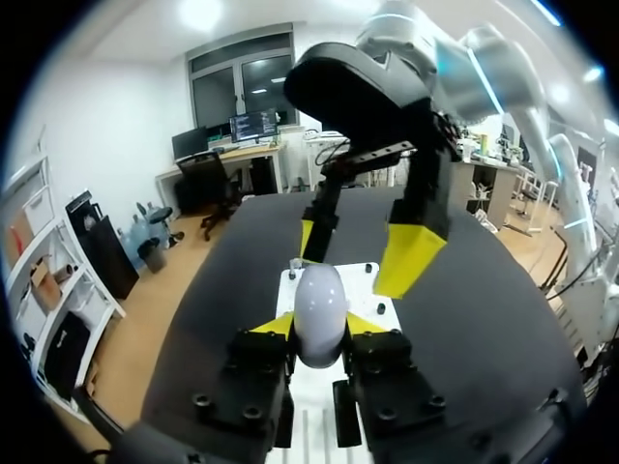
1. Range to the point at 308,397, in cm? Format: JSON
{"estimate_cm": 15.9}
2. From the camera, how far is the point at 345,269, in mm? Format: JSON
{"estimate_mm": 323}
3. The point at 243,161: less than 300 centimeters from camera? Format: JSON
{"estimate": true}
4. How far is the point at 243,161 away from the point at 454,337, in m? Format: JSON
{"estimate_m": 2.319}
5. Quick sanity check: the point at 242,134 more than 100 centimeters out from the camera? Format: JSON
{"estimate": true}
